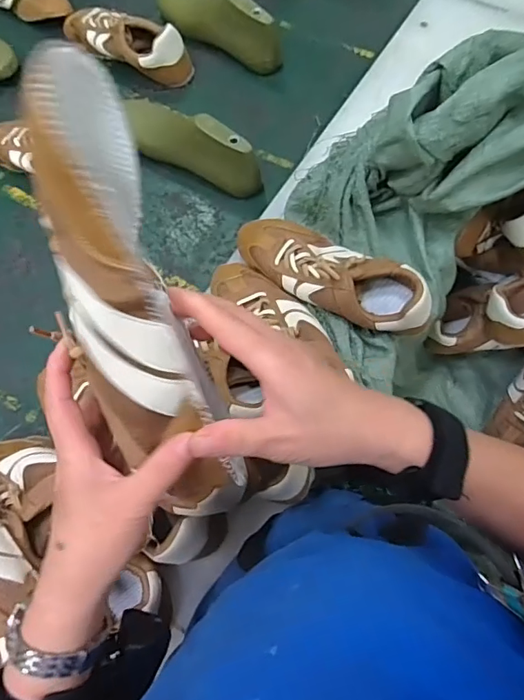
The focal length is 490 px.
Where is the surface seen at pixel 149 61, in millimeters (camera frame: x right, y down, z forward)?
(-181, -465, 788)

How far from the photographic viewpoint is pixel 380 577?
237 millimetres

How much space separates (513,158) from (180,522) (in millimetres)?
542

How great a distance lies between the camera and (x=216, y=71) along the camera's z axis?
0.845m

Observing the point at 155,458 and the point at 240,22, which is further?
the point at 240,22

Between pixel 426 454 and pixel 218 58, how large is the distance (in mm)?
827

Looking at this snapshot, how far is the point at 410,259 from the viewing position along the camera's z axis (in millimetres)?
644

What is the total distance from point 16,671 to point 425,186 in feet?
1.950

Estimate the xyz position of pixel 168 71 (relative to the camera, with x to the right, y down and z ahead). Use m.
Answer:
(-0.153, -0.457, 0.802)

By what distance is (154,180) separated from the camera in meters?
0.754

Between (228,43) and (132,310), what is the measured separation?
77.6 centimetres

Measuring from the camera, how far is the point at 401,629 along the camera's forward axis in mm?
200

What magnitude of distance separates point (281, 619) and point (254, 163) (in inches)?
23.64

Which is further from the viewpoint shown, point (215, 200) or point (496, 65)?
point (215, 200)

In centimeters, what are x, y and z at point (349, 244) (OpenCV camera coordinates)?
(11.6, -14.0, 64.8)

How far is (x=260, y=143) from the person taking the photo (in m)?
0.789

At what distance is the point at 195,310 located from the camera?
0.271 metres

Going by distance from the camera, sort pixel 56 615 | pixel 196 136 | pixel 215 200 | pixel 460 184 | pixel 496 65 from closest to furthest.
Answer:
pixel 56 615
pixel 496 65
pixel 460 184
pixel 196 136
pixel 215 200

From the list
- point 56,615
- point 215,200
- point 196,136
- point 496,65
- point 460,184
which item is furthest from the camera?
point 215,200

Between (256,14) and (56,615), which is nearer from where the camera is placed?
(56,615)

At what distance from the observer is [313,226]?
652 millimetres

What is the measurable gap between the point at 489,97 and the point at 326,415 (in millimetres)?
439

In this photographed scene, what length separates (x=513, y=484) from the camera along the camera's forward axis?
306mm
